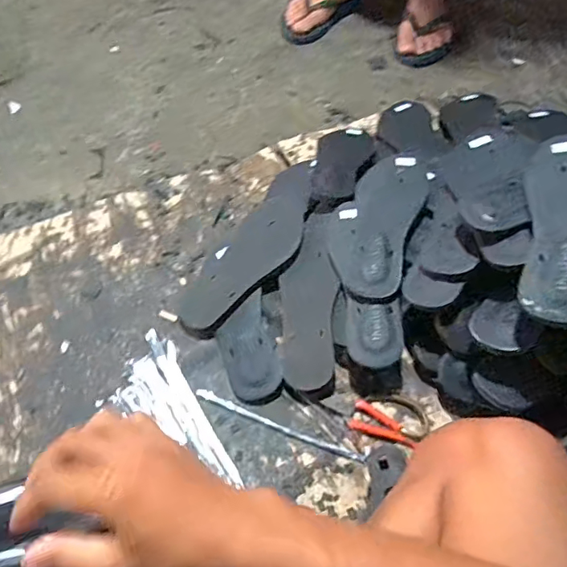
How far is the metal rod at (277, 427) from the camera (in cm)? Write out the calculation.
Endpoints: (196, 391), (364, 461)
Real span: about 24.1 cm
Apparent span = sqrt((364 - 196)^2 + (461 - 391)^2) = 182 px
Focal length: about 510 px
Distance = focal length * real span / apparent span = 510 * 24.1 / 182 = 67.5 cm
